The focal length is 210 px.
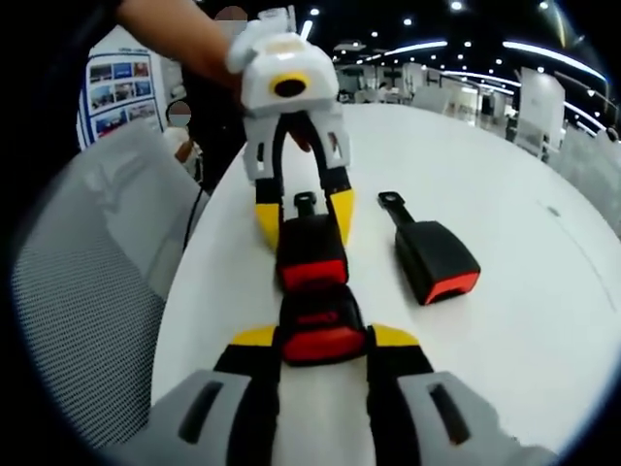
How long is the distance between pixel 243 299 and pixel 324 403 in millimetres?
100

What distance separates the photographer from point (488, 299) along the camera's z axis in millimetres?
120

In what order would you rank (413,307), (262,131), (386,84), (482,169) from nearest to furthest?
(413,307) → (262,131) → (482,169) → (386,84)

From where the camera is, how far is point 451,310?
123mm

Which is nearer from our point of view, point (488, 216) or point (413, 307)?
point (413, 307)

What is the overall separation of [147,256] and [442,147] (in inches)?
24.49

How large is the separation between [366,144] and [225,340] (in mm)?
456

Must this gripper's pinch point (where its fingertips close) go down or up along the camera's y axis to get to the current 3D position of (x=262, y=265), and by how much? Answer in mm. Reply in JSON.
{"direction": "up", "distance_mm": 38}

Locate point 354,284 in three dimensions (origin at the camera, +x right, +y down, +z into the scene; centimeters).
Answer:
(2.9, 3.6, 15.4)

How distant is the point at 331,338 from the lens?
100 mm

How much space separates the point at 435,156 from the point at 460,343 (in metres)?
0.382

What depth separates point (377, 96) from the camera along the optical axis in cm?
398.9

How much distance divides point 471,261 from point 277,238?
15.5cm

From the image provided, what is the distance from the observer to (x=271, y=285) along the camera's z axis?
16.2cm

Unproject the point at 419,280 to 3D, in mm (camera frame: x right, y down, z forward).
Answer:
(71, 29, 128)

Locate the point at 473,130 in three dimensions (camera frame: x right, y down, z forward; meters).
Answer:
(0.729, -0.502, 0.642)

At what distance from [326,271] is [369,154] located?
0.314 metres

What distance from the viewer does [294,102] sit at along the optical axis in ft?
0.408

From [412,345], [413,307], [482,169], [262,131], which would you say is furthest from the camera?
[482,169]

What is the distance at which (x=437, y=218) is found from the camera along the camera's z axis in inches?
7.98

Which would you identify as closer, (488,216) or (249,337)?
(249,337)

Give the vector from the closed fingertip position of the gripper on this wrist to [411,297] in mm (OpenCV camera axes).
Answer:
(67, -18, 12)

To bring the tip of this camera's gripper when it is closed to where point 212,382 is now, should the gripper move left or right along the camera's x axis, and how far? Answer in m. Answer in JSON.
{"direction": "left", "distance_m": 0.040}

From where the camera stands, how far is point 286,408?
3.50 inches

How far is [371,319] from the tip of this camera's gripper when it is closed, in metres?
0.034

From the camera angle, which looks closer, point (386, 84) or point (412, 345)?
point (412, 345)

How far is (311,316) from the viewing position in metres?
0.111
